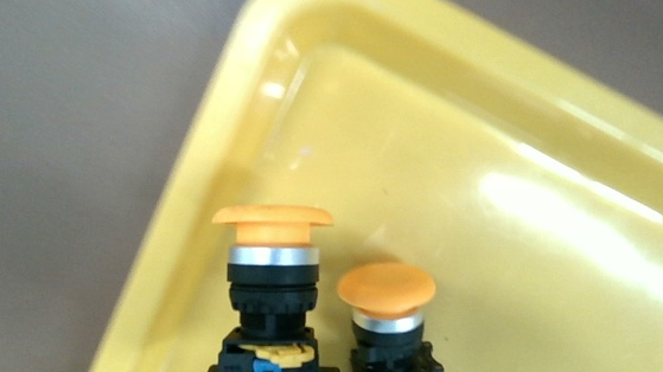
Operator: please estimate depth for the yellow tray
Use m.
Robot: 0.193 meters.
Operator: Any idea how wide the orange-yellow-capped button at (387, 290) is, in m?
Robot: 0.037 meters.
Operator: Give an estimate of the distance between the orange-yellow-capped button at (387, 290) and the yellow tray at (463, 156). Use m.
Robot: 0.067 meters.
